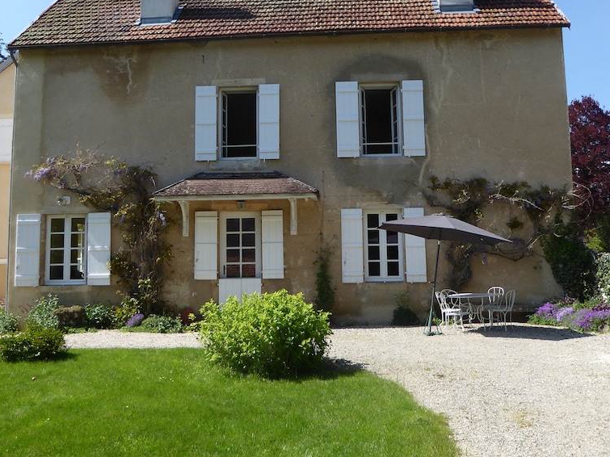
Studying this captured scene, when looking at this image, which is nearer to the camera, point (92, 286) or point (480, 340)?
point (480, 340)

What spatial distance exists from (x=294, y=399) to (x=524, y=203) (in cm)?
760

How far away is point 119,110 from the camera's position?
12256mm

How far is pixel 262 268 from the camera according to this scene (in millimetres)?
11925

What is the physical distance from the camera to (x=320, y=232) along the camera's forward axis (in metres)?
11.9

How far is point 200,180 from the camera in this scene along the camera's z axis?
1174 cm

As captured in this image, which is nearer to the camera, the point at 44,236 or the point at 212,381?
the point at 212,381

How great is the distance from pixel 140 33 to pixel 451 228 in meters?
7.41

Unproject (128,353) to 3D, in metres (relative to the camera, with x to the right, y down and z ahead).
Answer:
(-2.33, 1.64, 8.27)

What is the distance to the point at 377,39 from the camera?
12249 millimetres

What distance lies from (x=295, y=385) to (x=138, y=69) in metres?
8.28

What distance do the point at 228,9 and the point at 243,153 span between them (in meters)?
3.16

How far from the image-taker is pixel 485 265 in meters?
11.9

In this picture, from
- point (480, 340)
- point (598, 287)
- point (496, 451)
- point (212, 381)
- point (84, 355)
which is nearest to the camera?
point (496, 451)

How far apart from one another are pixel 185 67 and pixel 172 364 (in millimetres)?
6938

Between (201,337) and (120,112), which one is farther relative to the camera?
(120,112)

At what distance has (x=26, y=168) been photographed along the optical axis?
12.2 metres

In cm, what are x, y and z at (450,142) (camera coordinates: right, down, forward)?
(280, -168, 1207)

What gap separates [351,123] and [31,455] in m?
9.00

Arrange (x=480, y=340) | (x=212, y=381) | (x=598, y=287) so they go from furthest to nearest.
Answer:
1. (x=598, y=287)
2. (x=480, y=340)
3. (x=212, y=381)

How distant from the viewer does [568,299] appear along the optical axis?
1163cm

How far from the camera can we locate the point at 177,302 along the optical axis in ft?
39.3

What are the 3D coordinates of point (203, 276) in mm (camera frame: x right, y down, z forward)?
(-1953, 907, 11921)
